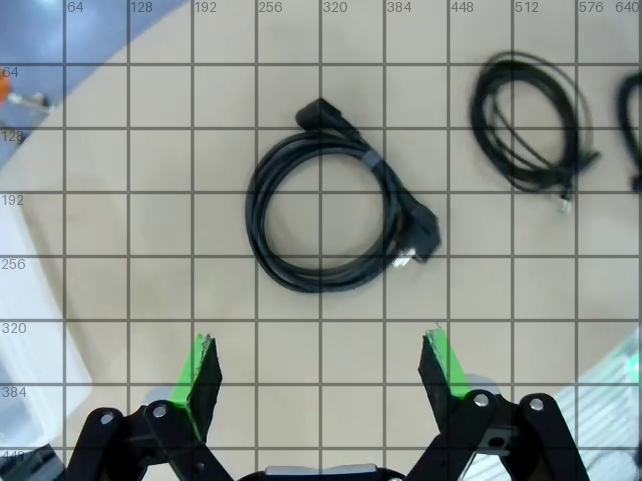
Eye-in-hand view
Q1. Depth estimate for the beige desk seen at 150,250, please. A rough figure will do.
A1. 356 millimeters

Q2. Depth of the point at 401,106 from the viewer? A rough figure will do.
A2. 327 millimeters

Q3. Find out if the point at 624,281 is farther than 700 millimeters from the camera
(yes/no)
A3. No

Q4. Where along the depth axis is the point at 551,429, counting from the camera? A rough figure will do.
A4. 75 millimeters

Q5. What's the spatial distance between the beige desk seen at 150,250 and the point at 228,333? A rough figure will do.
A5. 120 millimeters

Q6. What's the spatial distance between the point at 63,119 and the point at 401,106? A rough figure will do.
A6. 400 millimeters

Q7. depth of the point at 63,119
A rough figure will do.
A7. 355 millimeters

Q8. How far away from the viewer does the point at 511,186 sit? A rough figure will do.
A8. 324 millimeters

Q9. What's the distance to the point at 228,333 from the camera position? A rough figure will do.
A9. 355 millimeters

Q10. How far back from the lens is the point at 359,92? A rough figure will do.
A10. 329 millimeters

